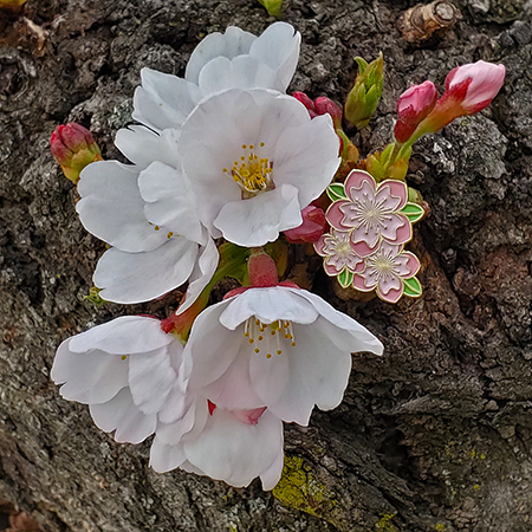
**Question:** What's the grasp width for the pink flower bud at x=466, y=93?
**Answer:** 1.0 cm

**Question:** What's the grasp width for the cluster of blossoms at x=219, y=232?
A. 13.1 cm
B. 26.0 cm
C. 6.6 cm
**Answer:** C

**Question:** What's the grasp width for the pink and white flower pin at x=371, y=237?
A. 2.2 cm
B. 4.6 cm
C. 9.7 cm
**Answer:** A

